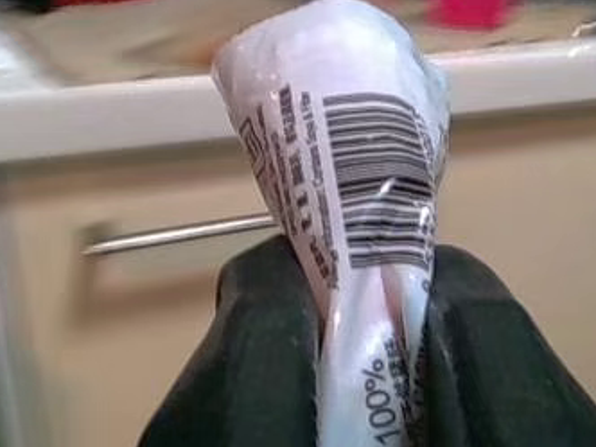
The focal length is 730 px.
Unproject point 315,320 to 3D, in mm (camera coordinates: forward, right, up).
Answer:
(76, 2, -10)

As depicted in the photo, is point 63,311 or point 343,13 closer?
point 343,13

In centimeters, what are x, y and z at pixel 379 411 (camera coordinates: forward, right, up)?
(7.3, 0.8, -1.9)

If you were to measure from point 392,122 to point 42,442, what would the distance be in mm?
459

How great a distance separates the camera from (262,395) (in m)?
0.062

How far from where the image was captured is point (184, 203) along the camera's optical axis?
44.7 cm

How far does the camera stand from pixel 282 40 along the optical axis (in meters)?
0.091

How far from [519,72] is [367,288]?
1.534ft

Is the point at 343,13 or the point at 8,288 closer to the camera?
the point at 343,13

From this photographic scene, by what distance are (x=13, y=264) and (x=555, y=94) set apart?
1.258 feet

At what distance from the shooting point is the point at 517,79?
50.6 centimetres

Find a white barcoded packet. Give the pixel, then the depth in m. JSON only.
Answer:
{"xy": [340, 189], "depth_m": 0.081}

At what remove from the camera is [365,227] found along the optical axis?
0.262ft

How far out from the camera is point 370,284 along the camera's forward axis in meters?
0.077

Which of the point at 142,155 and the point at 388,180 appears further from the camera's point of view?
the point at 142,155

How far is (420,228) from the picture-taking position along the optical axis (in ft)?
0.266

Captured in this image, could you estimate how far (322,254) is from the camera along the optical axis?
0.080 meters

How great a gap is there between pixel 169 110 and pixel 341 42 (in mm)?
336
